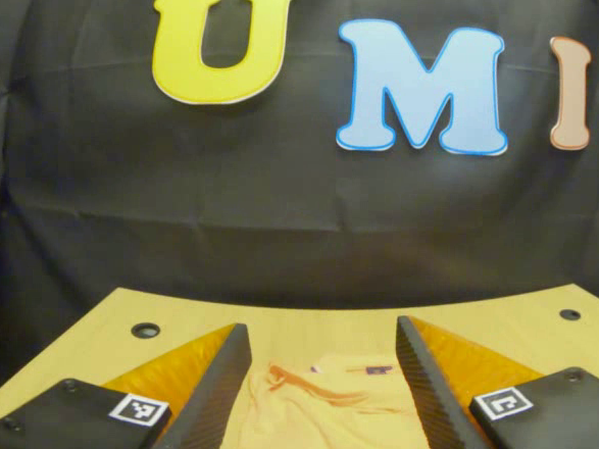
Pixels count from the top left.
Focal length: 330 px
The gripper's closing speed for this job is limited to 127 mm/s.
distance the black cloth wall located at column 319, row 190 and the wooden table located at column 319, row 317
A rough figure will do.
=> ~0.29 m
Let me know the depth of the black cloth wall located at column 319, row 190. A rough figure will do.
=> ~0.65 m
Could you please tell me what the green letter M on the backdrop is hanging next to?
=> The M is actually light blue, not green.
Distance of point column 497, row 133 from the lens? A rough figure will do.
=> ~0.57 m
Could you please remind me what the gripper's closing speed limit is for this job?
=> The gripper's closing speed is limited to 127 mm/s.
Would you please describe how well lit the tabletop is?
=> Brightly lit.
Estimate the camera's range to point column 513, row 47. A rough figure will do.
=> ~0.51 m
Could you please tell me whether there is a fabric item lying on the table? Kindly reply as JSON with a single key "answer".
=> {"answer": "yes"}
